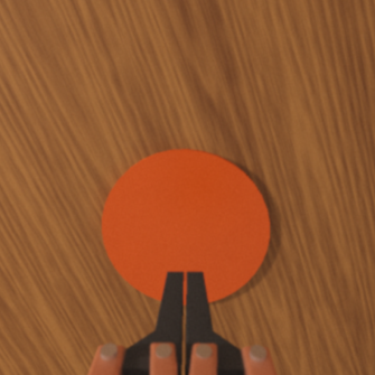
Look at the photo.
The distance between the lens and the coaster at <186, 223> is 7.6 inches.
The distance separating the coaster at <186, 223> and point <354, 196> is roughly 3.8 inches.
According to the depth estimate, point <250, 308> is 8.4 inches from the camera.
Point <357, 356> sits 8.6 inches from the camera.
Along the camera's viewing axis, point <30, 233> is 8.1 inches out.
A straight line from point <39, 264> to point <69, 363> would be 3.1 inches long.
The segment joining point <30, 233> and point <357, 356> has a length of 9.0 inches.
